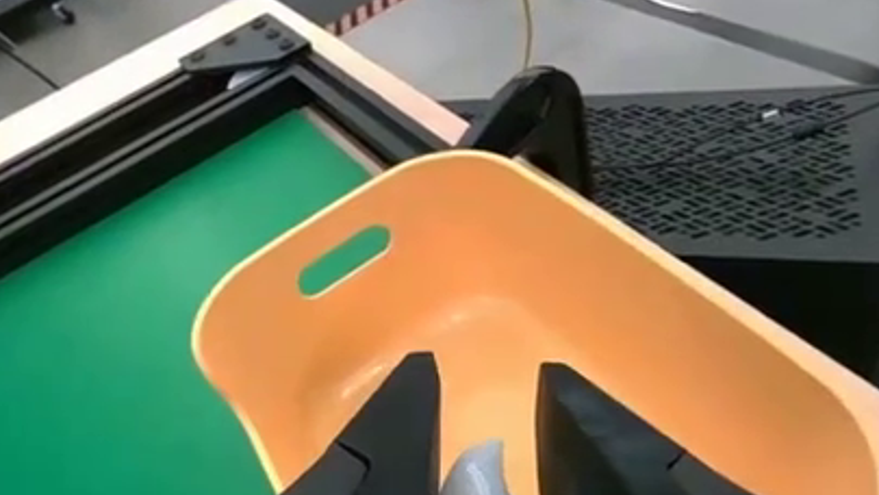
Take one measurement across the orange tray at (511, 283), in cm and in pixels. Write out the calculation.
True size ≈ 15.9 cm
Edges: (215, 287), (864, 420)
Size in the image = √((864 - 215)² + (420 - 287)²) = 662 px
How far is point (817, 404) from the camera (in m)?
0.14
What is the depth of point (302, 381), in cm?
21.8
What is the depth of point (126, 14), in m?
2.66
